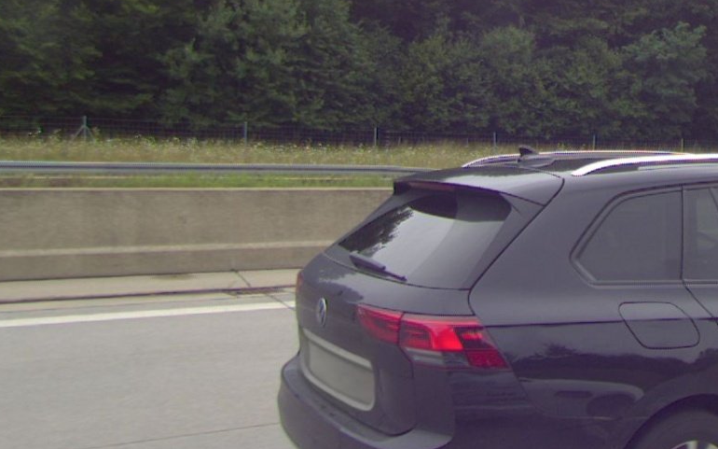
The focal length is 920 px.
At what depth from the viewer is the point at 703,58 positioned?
55169 millimetres

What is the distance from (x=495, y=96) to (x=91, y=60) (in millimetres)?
21030

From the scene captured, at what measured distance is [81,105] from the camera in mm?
46146

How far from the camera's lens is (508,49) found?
51.9 m

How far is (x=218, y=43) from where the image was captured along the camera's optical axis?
4589 centimetres

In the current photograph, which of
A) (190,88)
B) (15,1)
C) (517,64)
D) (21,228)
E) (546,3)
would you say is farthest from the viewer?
(546,3)

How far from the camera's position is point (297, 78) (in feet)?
149

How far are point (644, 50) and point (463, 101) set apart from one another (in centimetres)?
1273

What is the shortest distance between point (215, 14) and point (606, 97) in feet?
77.1

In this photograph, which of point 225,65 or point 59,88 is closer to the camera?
point 59,88

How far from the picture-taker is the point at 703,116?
56296 millimetres

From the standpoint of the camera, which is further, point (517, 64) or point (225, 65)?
point (517, 64)

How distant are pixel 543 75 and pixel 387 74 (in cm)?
950

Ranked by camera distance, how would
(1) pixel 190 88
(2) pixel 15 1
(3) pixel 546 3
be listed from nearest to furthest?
(2) pixel 15 1
(1) pixel 190 88
(3) pixel 546 3

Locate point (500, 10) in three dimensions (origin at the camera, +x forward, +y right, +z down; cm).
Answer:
(5595, 873, -1273)

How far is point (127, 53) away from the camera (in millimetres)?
46829

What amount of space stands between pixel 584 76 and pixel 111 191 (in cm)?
4494

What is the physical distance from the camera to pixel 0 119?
150 ft

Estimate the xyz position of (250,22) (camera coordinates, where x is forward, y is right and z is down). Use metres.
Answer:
(44.26, -4.94, -9.10)

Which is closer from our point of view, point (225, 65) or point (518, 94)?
point (225, 65)

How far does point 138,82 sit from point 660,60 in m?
28.8

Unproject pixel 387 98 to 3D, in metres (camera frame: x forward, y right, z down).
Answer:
(50.16, 1.61, -6.57)

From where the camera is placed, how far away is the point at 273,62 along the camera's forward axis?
44.2 m
